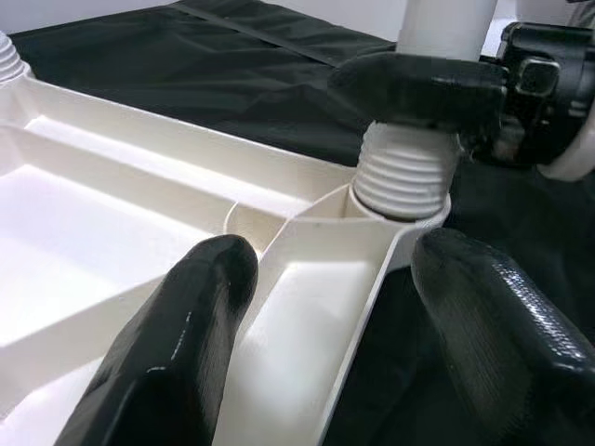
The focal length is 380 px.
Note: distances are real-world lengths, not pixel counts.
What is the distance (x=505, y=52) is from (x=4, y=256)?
0.277 m

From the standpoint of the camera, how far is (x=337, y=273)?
0.199 meters

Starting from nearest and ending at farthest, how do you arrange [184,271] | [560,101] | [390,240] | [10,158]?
[184,271] → [560,101] → [390,240] → [10,158]

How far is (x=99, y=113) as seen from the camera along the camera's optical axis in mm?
276

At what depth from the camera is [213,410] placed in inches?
2.67

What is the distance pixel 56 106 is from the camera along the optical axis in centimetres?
29.2

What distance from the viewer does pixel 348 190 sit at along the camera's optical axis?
0.208 metres

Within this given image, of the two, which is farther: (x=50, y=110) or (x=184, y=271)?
(x=50, y=110)

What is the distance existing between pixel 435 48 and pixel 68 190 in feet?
0.809

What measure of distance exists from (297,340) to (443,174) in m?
0.104

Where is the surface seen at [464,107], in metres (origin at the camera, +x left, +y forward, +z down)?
(-0.062, 0.141, -0.044)

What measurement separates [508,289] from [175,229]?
206 mm

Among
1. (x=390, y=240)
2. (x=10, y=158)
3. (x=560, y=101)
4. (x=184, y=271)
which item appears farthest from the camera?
(x=10, y=158)

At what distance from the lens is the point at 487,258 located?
7.4cm

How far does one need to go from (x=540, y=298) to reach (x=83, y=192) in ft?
0.900

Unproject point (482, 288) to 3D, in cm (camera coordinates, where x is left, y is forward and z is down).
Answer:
(-3.3, 6.8, 1.2)

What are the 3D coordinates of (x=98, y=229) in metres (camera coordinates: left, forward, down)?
(0.127, 0.234, 0.003)

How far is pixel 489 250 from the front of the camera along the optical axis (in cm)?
7.9

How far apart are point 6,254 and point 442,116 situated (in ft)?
0.812

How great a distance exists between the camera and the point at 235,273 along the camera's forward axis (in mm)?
84

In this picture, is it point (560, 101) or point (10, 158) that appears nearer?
point (560, 101)

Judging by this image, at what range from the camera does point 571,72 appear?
137 mm
